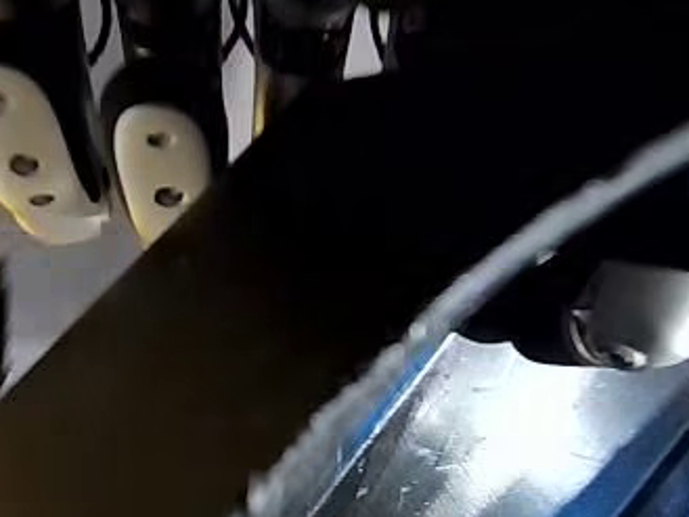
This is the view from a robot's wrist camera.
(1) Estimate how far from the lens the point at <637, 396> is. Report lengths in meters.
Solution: 0.188 meters.
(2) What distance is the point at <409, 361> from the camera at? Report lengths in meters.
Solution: 0.054 meters.
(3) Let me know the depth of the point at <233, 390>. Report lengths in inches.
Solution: 2.1 inches.
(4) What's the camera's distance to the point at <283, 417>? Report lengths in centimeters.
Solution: 5.1 centimeters.
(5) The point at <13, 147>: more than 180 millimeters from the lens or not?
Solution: No.
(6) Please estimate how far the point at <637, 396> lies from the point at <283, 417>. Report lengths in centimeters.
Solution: 16.5 centimeters.
